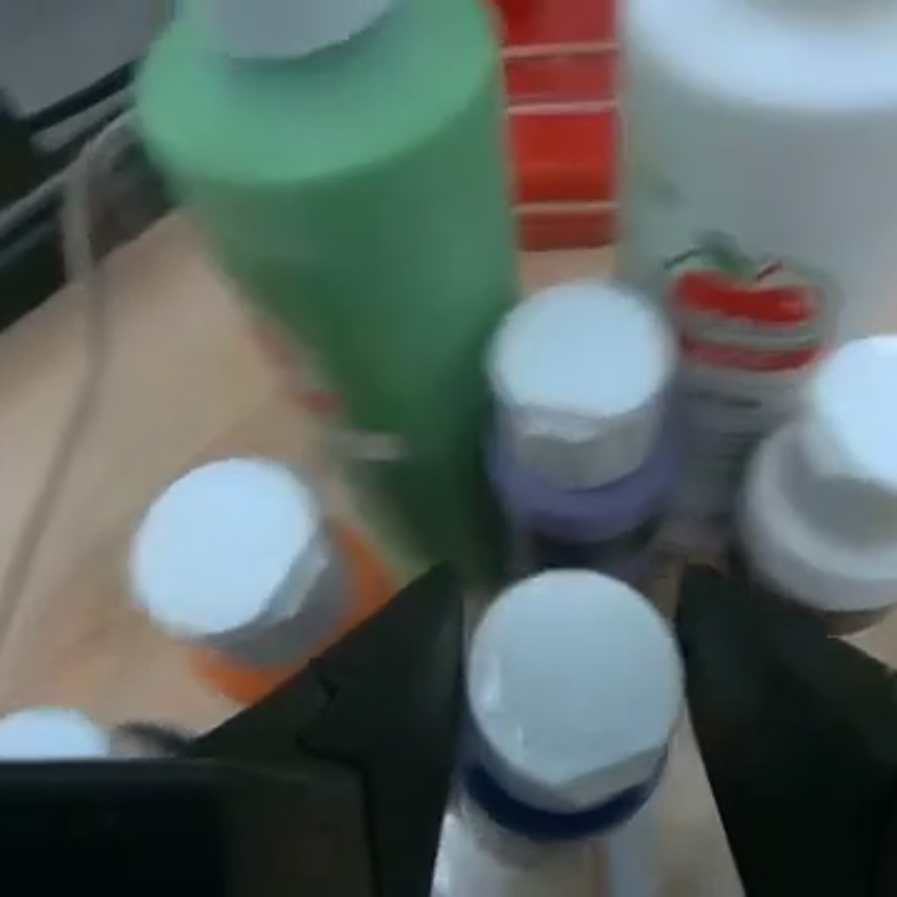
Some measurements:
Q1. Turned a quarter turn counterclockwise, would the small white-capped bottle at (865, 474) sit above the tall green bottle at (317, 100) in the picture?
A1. yes

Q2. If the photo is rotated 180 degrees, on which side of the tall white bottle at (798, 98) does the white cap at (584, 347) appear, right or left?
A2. right

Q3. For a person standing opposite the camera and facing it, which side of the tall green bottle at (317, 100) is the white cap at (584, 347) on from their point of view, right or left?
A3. left

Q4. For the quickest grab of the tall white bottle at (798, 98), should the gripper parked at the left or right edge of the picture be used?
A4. right

